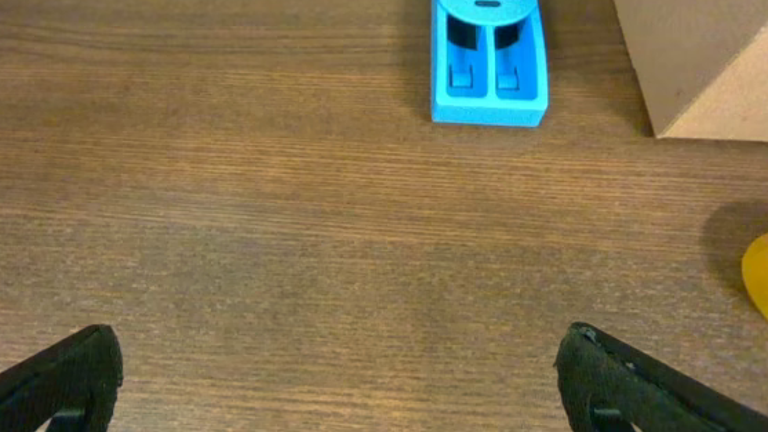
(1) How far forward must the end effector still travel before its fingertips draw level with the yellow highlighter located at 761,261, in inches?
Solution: 2.9 inches.
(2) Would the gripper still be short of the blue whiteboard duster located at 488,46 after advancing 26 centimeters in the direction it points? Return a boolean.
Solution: False
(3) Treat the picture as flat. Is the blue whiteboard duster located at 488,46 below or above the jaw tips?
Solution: Above.
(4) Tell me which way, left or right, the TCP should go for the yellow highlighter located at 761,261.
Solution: Right.
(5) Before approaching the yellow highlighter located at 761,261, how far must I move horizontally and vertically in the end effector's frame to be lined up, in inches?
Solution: Right by 6.5 inches and down by 1.2 inches.
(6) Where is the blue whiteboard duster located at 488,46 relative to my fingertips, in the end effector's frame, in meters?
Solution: Right by 0.072 meters, up by 0.038 meters and forward by 0.159 meters.
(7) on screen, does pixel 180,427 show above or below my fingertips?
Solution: Below.
